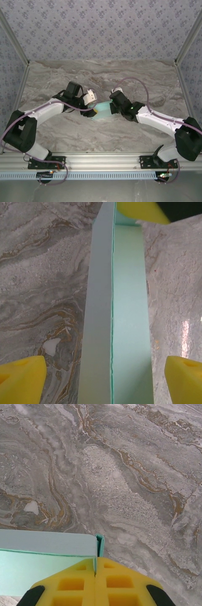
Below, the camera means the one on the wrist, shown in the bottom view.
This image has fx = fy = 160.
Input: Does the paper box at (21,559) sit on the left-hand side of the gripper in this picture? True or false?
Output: True
